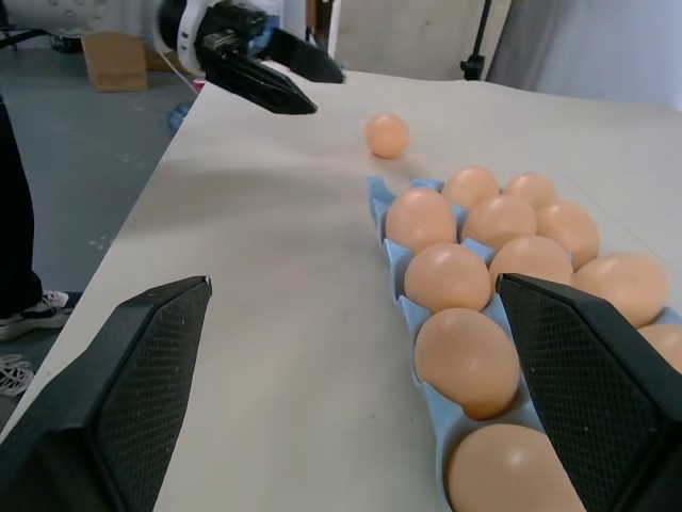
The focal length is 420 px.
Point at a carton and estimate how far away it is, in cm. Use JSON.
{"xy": [395, 267], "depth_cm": 22.8}
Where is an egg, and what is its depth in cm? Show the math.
Pixel: (387, 134)
Edge pixels: (387, 114), (387, 160)
Apparent size = 160 - 114 = 46 px
True size ~ 4.4 cm
Depth = focal length * true size / apparent size = 420 * 4.4 / 46 = 40.2 cm
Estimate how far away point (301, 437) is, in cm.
17.4
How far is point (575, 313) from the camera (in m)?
0.07
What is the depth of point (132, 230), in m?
0.28
